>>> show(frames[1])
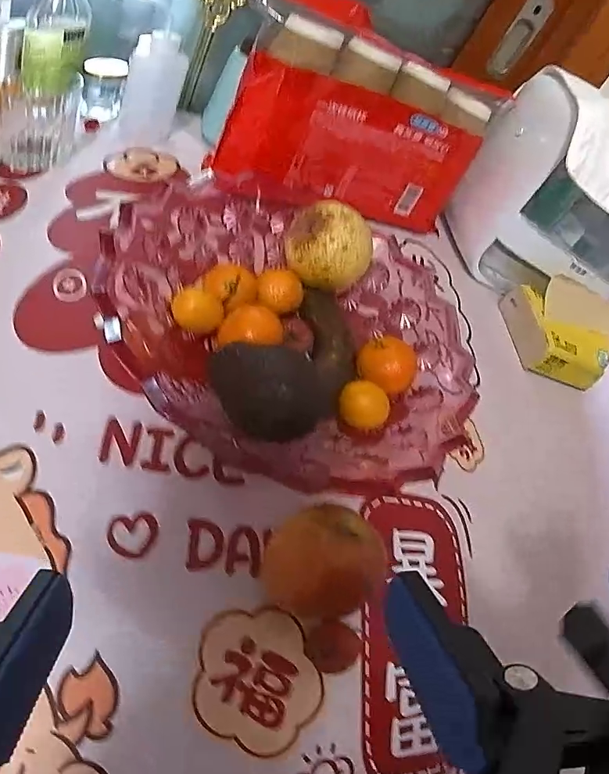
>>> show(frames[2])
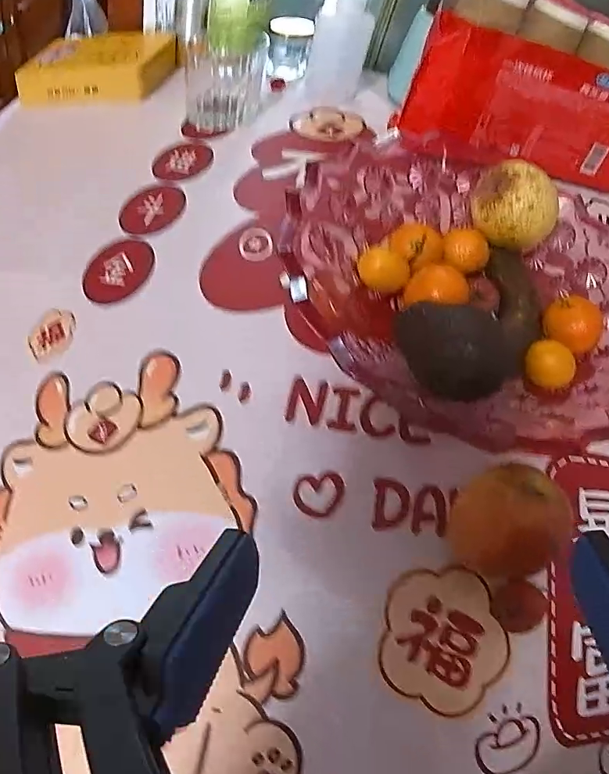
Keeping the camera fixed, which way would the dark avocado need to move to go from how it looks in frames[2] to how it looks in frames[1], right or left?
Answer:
Left.
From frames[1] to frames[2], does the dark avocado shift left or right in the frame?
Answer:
Right.
